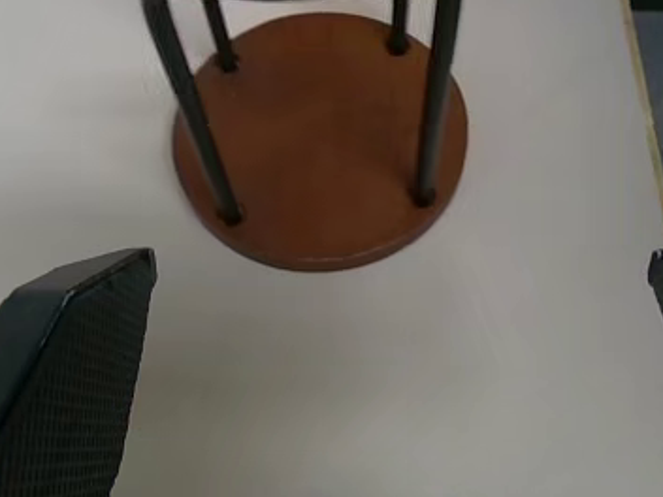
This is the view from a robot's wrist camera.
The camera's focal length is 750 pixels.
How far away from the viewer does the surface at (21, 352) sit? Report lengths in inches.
2.7 in.

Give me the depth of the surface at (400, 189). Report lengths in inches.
9.8 in.

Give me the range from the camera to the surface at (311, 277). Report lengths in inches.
9.8 in.

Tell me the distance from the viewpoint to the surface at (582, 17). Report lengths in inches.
11.1 in.

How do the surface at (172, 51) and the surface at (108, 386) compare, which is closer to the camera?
The surface at (108, 386).

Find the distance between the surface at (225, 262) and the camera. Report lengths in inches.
9.9 in.

